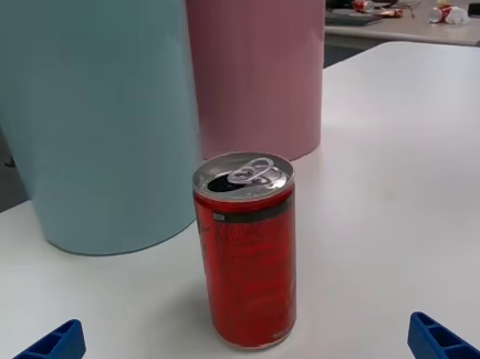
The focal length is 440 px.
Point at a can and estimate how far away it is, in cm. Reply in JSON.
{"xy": [246, 218], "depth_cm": 20.2}
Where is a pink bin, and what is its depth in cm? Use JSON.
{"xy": [257, 7], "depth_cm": 37.1}
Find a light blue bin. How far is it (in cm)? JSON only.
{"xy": [89, 61], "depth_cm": 26.4}
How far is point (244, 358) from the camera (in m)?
0.24
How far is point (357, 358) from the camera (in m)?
0.24
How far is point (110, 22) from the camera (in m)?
0.26
